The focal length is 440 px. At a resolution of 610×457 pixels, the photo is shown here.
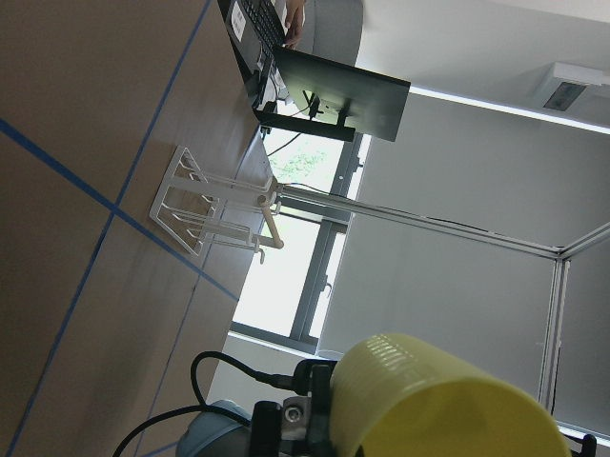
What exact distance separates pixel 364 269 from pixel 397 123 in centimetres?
150.2

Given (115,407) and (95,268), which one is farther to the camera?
(115,407)

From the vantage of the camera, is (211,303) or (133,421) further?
(211,303)

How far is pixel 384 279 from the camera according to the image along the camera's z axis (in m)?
2.60

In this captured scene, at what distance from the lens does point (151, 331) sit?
0.81 m

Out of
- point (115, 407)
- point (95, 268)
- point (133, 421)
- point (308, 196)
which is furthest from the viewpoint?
point (308, 196)

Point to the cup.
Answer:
(429,400)

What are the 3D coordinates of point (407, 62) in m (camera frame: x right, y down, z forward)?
(0.612, -1.015, 2.663)

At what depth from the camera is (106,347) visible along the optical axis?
0.67m

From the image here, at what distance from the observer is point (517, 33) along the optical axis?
221.2 cm

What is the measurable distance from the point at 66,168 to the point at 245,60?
25.35 inches

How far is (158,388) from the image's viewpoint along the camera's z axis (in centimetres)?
91.3

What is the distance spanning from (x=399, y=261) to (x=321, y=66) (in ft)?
5.88

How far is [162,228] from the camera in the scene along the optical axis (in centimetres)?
76.0

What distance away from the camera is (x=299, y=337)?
2.74m

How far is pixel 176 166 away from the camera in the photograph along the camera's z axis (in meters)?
0.73

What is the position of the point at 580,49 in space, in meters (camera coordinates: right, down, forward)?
(1.373, -0.909, 2.196)

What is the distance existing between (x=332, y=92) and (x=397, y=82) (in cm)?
20.9
